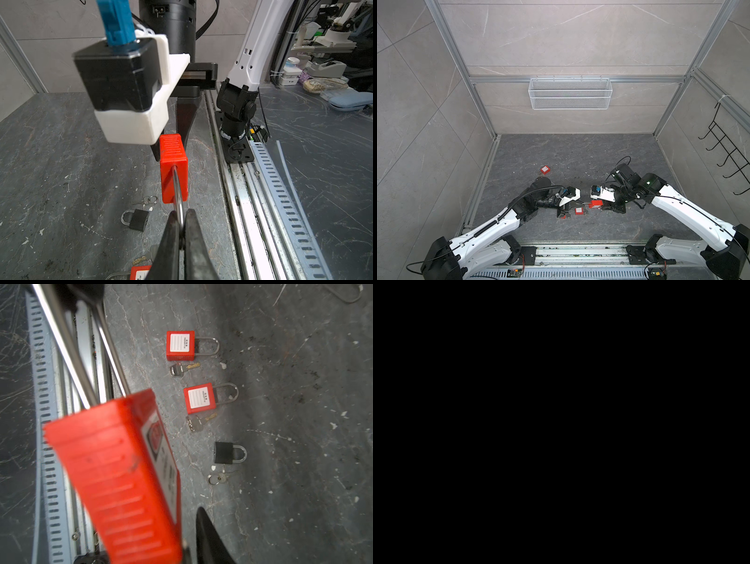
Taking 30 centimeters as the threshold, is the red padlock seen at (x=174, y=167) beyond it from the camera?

no

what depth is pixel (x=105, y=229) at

approximately 29.8 centimeters

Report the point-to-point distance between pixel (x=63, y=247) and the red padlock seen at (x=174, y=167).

approximately 30.9 centimeters

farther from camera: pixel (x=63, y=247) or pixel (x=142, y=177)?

pixel (x=142, y=177)

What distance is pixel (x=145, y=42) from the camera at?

approximately 6.9 centimeters

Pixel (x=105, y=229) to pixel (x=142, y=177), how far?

approximately 11.5 centimeters

